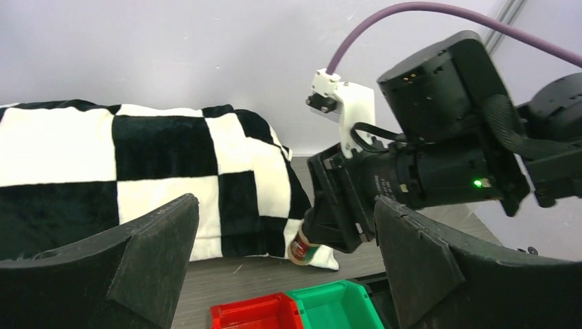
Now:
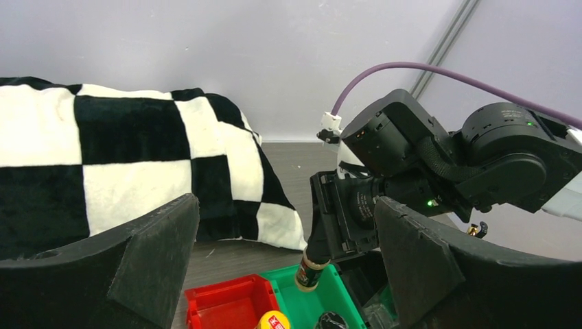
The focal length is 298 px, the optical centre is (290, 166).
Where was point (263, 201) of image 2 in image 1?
[290, 217]
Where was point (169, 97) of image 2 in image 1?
[200, 114]
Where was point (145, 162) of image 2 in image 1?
[174, 178]
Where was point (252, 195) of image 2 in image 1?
[279, 211]
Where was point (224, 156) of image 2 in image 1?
[251, 172]
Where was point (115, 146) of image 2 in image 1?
[147, 163]
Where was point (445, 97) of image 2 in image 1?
hidden
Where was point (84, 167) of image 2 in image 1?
[118, 183]
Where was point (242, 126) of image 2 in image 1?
[271, 141]
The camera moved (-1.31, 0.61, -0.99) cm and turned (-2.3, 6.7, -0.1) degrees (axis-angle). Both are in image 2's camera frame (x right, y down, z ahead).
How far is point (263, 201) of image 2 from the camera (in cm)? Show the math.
In image 1: (290, 217)
Lens distortion: small
Corrected for the turn = (290, 217) rotated by (2.3, -6.7, 0.1) degrees = (255, 205)
Shift in x = 255 - 263 = -8 px, too small to triangulate
Depth by eye ≈ 53.3 cm
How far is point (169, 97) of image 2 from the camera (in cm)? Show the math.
In image 1: (200, 114)
Lens distortion: small
Corrected for the turn = (200, 114) rotated by (2.3, -6.7, 0.1) degrees = (160, 99)
Shift in x = 160 - 169 = -9 px, too small to triangulate
Depth by eye ≈ 55.8 cm
